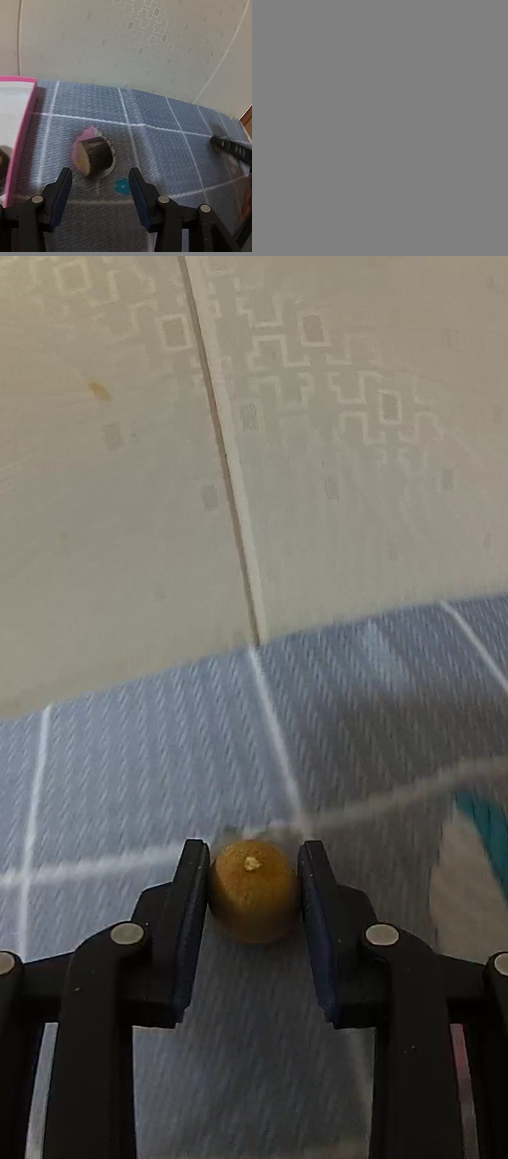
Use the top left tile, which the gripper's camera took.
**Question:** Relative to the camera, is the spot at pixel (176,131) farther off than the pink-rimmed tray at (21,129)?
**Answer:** yep

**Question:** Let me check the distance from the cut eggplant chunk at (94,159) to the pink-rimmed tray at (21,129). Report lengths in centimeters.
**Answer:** 7.4 cm

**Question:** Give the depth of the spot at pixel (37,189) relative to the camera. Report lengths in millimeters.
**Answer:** 105 mm

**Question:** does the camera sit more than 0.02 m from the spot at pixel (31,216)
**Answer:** yep

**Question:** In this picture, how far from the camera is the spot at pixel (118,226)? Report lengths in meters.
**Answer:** 0.111 m

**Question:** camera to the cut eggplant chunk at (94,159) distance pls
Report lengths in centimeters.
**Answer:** 11.8 cm

